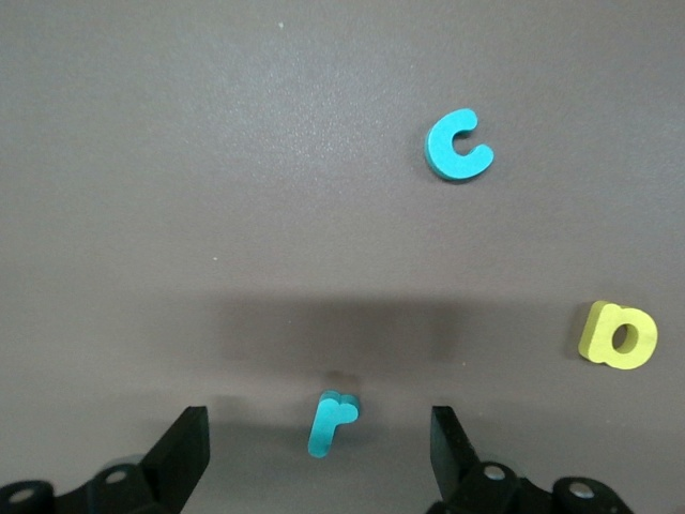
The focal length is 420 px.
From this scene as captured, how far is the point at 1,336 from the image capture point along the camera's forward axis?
0.551 ft

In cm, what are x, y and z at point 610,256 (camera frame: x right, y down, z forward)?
(10.4, -0.2, 16.2)

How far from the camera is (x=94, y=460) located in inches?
6.80

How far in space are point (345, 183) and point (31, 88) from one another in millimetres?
126

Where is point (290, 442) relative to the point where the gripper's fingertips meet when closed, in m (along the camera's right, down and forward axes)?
(-0.013, 0.013, 0.007)

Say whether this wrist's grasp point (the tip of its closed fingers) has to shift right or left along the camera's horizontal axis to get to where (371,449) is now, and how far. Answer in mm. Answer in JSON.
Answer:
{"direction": "right", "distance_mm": 21}

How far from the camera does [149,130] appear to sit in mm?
159

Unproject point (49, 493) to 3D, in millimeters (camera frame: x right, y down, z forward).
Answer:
(-72, 56, 100)

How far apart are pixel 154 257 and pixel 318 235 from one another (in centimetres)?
6.6

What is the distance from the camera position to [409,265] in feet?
0.536

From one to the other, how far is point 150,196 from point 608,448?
0.212m

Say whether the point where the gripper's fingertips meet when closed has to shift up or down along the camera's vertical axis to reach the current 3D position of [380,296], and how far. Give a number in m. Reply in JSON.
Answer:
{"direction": "up", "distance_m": 0.049}

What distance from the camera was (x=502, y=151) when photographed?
0.521 feet

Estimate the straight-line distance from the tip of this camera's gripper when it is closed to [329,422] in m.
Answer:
0.004

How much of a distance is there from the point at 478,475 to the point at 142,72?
0.177 metres

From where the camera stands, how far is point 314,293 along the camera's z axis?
0.165m

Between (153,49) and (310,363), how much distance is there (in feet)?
0.446

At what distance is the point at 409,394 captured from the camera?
0.169 meters

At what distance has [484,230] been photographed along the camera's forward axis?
0.162 m

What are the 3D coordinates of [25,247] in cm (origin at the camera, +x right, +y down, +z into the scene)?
(-12.8, -0.6, 16.4)

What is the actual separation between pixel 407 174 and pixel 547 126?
0.056 m

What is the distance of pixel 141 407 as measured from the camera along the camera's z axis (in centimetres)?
17.0
